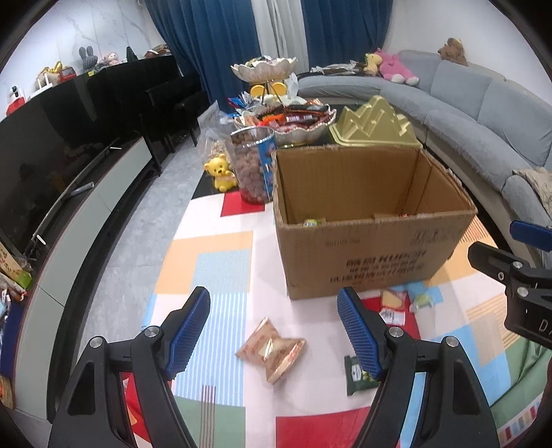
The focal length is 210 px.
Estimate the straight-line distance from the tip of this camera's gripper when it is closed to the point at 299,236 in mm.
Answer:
66

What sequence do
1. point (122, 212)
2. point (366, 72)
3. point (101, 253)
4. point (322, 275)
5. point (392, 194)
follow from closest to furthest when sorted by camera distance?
point (322, 275) → point (392, 194) → point (101, 253) → point (122, 212) → point (366, 72)

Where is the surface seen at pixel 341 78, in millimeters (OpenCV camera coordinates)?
(621, -1428, 1479)

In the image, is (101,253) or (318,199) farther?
(101,253)

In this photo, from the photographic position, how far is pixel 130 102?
1117mm

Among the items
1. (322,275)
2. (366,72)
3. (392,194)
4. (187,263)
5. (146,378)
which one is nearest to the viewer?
(146,378)

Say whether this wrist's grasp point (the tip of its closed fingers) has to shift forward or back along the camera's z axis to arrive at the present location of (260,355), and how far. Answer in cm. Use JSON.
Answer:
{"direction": "forward", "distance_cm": 7.8}

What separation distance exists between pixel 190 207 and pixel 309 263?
366mm

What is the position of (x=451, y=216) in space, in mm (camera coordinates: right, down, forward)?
(179, -18, 159)

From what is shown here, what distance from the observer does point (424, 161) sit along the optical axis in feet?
0.811

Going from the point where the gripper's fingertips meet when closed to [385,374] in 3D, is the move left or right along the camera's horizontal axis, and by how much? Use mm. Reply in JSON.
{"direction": "right", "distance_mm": 41}

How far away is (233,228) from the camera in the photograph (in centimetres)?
40.7

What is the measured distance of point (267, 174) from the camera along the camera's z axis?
0.393 m

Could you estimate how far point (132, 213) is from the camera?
1.274 m

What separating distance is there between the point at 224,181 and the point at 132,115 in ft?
4.800

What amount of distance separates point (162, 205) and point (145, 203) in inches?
7.99

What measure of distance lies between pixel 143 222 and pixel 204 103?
171.7 centimetres

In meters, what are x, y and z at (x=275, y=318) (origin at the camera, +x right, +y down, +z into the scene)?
(0.002, 0.117, 0.276)

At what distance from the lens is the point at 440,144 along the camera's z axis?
0.889m

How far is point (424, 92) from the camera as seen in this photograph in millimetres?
1294

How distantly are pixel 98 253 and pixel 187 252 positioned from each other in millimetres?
1050

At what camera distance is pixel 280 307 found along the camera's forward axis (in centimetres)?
28.7

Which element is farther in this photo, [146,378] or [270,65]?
[270,65]

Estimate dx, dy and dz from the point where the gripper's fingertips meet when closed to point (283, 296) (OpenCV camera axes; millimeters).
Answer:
(15, 56, 167)

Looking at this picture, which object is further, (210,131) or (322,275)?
(210,131)

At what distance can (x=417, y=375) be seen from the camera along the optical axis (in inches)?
7.13

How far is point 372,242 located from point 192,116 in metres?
2.177
